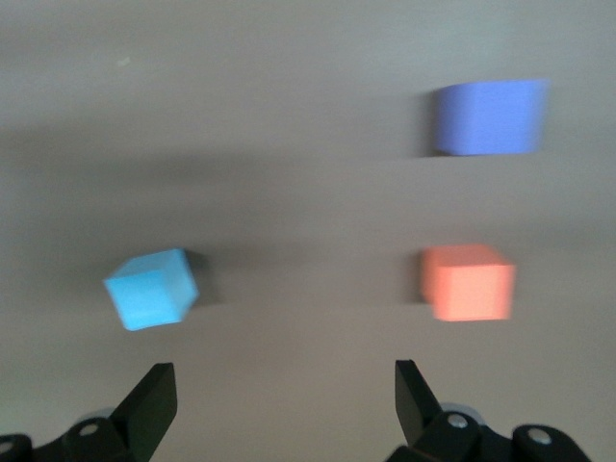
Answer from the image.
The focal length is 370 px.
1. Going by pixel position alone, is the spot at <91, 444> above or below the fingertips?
below
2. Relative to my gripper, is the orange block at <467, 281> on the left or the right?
right
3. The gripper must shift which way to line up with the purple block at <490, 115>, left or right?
right
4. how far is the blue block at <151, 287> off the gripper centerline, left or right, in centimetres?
left: 14.6
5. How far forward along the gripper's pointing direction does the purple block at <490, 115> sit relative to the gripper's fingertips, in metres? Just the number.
0.165
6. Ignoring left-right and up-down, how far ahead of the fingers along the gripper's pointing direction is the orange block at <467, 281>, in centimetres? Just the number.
20.0
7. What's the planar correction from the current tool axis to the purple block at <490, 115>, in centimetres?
right: 16.4 and up: 14.0
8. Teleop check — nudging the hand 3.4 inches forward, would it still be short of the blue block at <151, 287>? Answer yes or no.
yes
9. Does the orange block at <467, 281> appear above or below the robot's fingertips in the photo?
above
